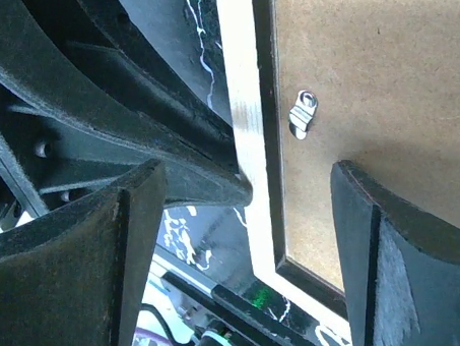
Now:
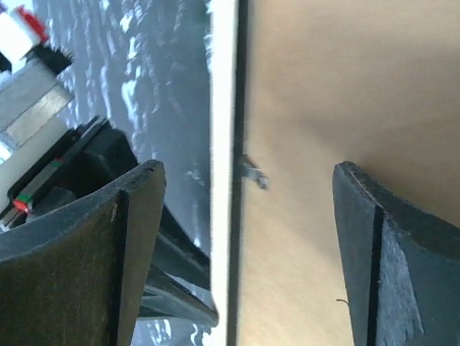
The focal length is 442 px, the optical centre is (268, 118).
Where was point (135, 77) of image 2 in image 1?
out of view
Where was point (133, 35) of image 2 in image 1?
out of view
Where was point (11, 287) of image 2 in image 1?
on the gripper
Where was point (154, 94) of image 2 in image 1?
out of view
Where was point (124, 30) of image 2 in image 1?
out of view
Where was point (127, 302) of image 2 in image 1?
on the gripper
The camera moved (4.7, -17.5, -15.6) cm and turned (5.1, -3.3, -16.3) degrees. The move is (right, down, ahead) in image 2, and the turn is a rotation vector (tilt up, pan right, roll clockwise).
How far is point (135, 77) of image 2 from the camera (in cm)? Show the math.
Same point in image 1: out of view, so can't triangulate
Depth: about 31.3 cm
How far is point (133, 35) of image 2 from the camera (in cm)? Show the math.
Same point in image 1: out of view, so can't triangulate
Depth: about 29.8 cm
